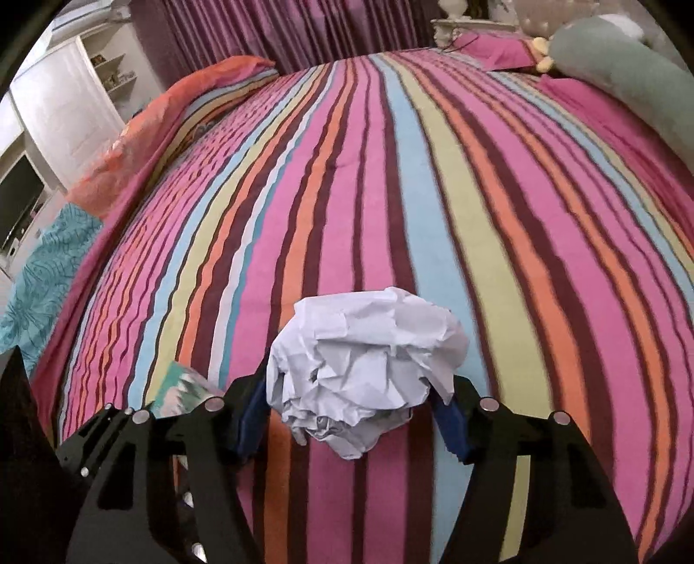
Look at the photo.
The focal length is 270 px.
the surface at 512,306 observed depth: 0.150 m.
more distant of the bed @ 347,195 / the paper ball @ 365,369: The bed.
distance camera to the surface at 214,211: 0.304 m.
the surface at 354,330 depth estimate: 0.090 m.
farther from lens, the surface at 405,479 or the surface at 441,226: The surface at 441,226.
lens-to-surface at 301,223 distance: 0.241 m.
